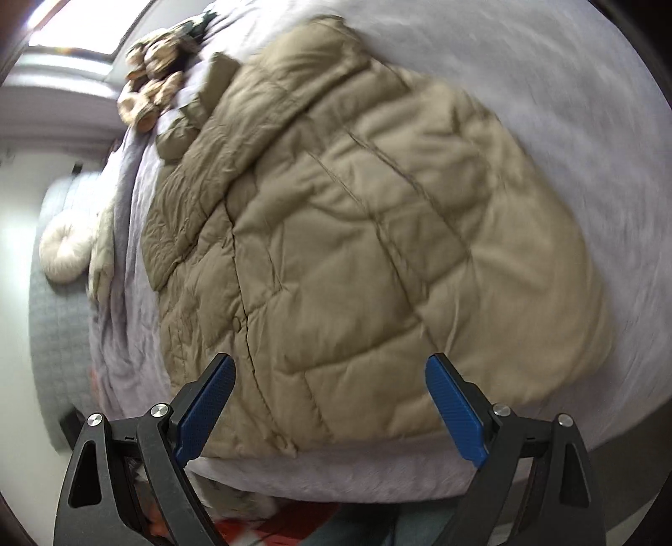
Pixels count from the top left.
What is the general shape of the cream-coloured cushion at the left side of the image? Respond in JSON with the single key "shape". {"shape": "round"}
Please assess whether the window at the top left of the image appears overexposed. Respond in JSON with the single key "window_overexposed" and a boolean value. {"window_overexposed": true}
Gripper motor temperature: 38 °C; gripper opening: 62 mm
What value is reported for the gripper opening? The reported gripper opening is 62 mm.
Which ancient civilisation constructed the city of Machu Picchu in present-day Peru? Machu Picchu was constructed by the Inca civilisation.
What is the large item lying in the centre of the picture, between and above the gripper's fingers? A quilted tan jacket
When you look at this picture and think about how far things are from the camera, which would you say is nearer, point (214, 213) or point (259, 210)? That would be point (259, 210).
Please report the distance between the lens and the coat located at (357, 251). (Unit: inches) That's 6.7 inches.
